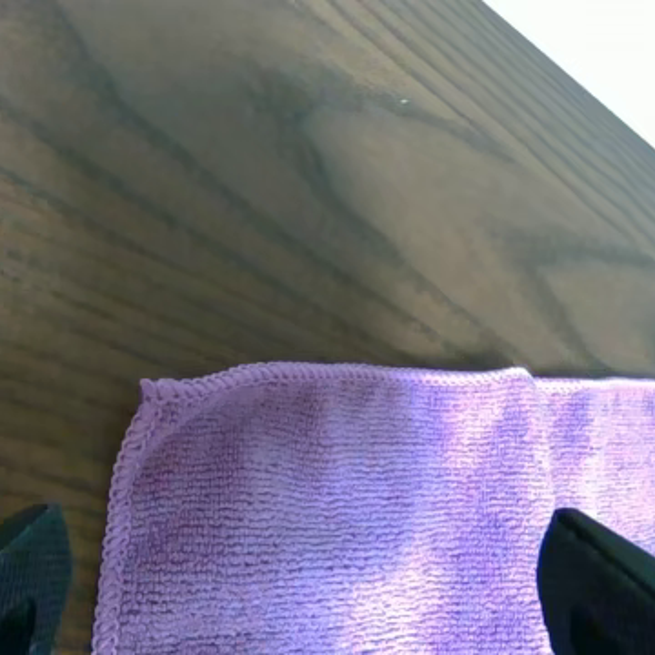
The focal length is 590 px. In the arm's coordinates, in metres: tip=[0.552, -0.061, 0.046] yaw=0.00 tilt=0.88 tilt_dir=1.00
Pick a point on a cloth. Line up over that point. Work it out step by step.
Cloth: pixel (337, 493)
Going straight down, the gripper lands at: (175, 518)
Error right in the image ≈ 0.046 m
Error up in the image ≈ 0.005 m
Image right, in the arm's axes = (cos(yaw), sin(yaw)) = (cos(0.00), sin(0.00)) = (1.000, 0.000)
Image up, in the arm's axes = (-sin(yaw), cos(yaw)) = (0.000, 1.000)
Move = error right × image right + error up × image up = 0.046 × (1.000, 0.000) + 0.005 × (0.000, 1.000) = (0.046, 0.005) m
Target = tip + move = (0.552, -0.061) + (0.046, 0.005) = (0.598, -0.056) m
Length of the move = √(0.046² + 0.005²) = 0.046 m
Already lined up (within 0.02 m)? 0.046 ≥ 0.02, so no
